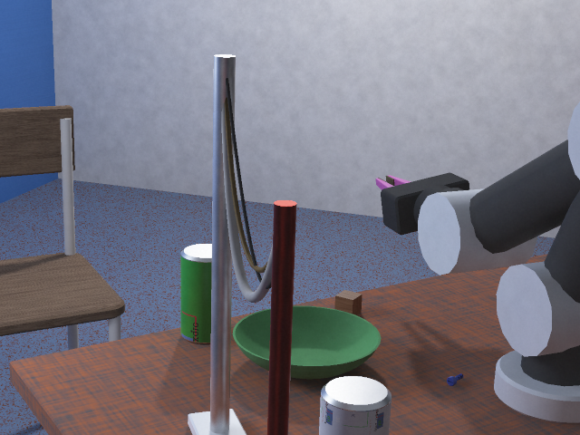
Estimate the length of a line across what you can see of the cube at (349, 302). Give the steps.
Physical size ≈ 3.9 cm
Edge pixels: (335, 299), (361, 305)
Size in pixels = √((361 − 335)² + (305 − 299)²) = 27 px
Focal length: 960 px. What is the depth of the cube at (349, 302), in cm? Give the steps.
Depth = focal length × physical size / size in pixels = 960 × 3.9 / 27 = 138.7 cm
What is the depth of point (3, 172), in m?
2.372
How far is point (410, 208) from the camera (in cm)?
135.5
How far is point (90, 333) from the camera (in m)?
3.150
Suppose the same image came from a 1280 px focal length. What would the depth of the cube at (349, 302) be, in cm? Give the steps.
Depth = focal length × physical size / size in pixels = 1280 × 3.9 / 27 = 184.9 cm
